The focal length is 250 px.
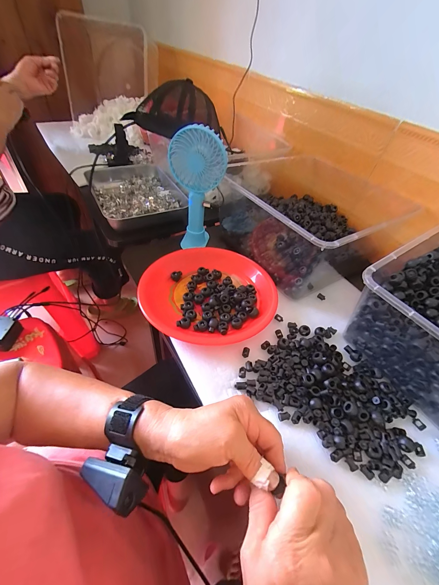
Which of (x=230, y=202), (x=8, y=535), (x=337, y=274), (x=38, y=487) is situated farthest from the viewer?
(x=230, y=202)

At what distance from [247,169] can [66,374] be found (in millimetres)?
644

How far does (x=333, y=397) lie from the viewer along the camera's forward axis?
0.32m

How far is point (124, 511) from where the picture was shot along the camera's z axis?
0.22 meters

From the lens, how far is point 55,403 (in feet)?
0.91

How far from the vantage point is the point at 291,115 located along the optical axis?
0.60m

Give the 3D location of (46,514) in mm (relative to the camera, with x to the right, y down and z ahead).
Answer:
(-144, 185, 205)

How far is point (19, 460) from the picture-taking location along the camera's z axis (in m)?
0.23

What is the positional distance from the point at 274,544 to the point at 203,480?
905 mm

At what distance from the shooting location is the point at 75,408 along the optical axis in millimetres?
273

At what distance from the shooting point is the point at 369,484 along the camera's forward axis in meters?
0.27

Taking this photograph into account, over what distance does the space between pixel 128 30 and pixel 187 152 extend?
2.185ft

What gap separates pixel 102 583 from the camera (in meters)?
0.21

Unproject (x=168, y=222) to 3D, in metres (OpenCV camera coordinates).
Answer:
(-0.119, -0.164, 0.575)

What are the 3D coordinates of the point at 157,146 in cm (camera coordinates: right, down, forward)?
(-20.8, -48.9, 82.5)

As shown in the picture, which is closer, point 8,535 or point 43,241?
point 8,535

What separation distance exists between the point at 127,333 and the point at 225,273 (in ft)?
2.96

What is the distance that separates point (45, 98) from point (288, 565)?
1.20 meters

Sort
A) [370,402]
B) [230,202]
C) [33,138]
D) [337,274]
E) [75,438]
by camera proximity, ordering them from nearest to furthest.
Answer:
[75,438] → [370,402] → [337,274] → [230,202] → [33,138]

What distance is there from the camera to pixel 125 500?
21.7cm

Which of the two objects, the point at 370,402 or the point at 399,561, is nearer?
the point at 399,561

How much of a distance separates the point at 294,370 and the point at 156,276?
0.27 metres
